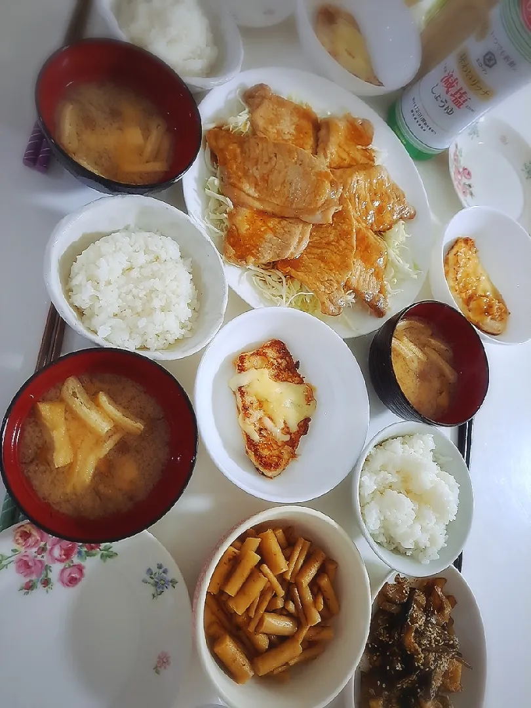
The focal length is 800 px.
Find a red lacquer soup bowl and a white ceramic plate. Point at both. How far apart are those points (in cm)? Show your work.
Red lacquer soup bowl: at (130, 77), depth ≈ 57.2 cm
White ceramic plate: at (323, 106), depth ≈ 66.5 cm
Gap in the image plane ≈ 14.6 cm
Depth gap = 66.5 - 57.2 = 9.3 cm
Total distance = sqrt(gap in the image plane^2 + depth gap^2) = sqrt(14.6^2 + 9.3^2) = 17.3 cm
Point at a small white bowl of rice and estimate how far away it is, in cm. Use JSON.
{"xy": [136, 276], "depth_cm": 53.7}
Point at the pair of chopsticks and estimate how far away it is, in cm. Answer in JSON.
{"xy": [467, 454], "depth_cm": 66.4}
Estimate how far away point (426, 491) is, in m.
0.601
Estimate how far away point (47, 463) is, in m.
0.497
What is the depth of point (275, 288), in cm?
61.2
